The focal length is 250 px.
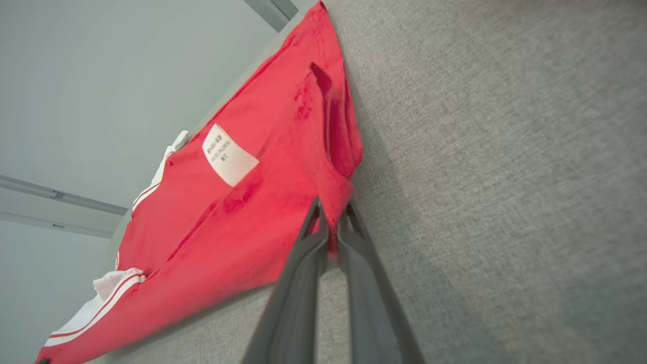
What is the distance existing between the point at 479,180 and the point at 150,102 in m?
0.785

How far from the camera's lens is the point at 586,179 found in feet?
0.246

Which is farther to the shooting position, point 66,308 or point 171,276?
point 66,308

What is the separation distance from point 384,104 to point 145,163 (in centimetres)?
92.0

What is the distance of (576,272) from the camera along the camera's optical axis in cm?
7.0

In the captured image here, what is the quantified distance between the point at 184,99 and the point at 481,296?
0.759 metres

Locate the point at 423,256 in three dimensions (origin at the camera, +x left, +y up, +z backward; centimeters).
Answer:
(-4.0, -3.1, -9.8)

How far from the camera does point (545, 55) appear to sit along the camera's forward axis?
93mm

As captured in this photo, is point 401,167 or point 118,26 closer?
point 401,167

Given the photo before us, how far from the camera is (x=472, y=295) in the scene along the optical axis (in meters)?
0.085

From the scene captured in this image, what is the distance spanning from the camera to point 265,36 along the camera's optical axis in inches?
22.54

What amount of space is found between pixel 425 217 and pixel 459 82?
0.208 feet

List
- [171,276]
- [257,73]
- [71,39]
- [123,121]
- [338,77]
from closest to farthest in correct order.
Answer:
1. [338,77]
2. [171,276]
3. [257,73]
4. [71,39]
5. [123,121]

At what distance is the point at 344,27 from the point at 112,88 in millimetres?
689

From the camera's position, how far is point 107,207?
3.089 feet

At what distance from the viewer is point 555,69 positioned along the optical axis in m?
0.089

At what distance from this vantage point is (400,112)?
12.5 cm

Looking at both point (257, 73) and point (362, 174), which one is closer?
point (362, 174)

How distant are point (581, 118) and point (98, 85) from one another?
84.3 cm

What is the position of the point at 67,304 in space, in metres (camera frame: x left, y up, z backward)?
(0.832, -0.408, -0.753)

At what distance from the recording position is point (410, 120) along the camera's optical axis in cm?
12.1

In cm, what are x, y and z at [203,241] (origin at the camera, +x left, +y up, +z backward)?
(8.9, -4.6, -18.2)

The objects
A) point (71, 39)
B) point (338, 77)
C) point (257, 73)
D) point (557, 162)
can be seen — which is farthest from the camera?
point (71, 39)
